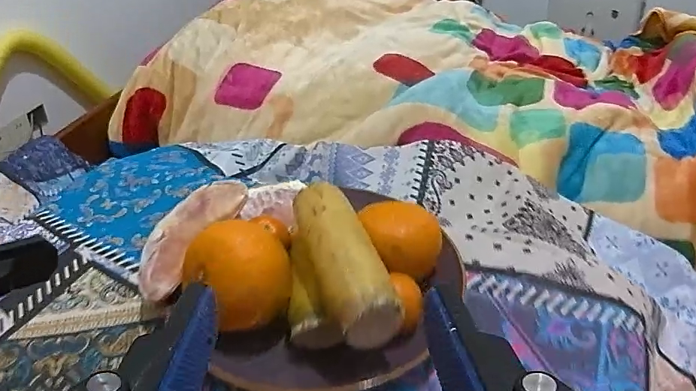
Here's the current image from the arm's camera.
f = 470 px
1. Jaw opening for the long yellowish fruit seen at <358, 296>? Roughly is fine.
roughly 3 centimeters
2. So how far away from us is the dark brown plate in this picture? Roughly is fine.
roughly 25 centimeters
